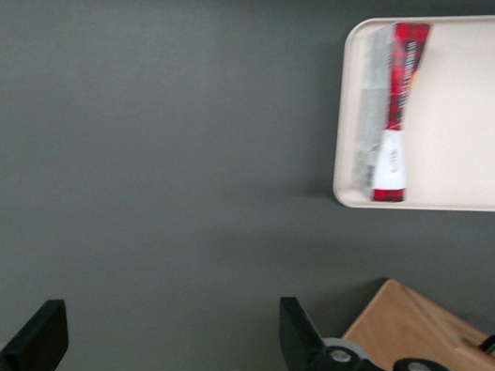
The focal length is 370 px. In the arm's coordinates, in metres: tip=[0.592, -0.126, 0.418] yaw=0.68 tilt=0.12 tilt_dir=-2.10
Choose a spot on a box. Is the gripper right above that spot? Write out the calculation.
Box: at (391, 106)
Where the gripper would land: (218, 164)
Gap right in the picture ≈ 0.209 m
Gap up in the picture ≈ 0.085 m
Picture right, in the arm's axes = (cos(yaw), sin(yaw)) = (cos(0.68), sin(0.68)) = (0.778, 0.629)
Picture up, in the arm's axes = (-sin(yaw), cos(yaw)) = (-0.629, 0.778)
Move = gap right × picture right + gap up × picture up = 0.209 × (0.778, 0.629) + 0.085 × (-0.629, 0.778) = (0.109, 0.198) m
New position = tip + move = (0.592, -0.126) + (0.109, 0.198) = (0.701, 0.072) m
Length of the move = √(0.109² + 0.198²) = 0.226 m
Lined up (within 0.02 m)? 0.226 ≥ 0.02, so no
